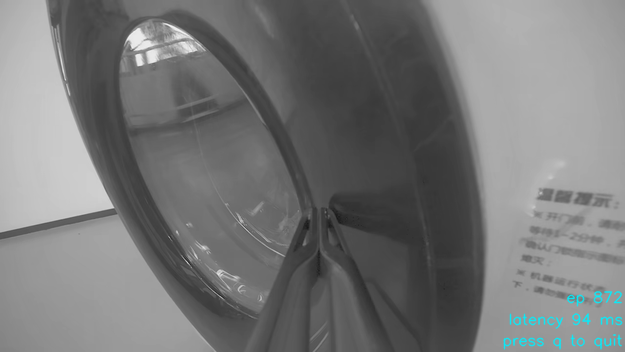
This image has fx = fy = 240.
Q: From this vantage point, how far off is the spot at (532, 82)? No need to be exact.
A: 2in.
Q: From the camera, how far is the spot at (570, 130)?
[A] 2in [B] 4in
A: A
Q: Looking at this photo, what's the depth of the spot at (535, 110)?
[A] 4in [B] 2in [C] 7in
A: B
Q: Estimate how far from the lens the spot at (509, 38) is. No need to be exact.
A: 2in.
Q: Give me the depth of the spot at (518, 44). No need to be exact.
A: 2in.
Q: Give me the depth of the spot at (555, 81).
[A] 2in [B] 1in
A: A
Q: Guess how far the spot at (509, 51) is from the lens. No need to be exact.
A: 2in.
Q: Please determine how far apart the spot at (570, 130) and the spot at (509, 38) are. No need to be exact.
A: 1in.
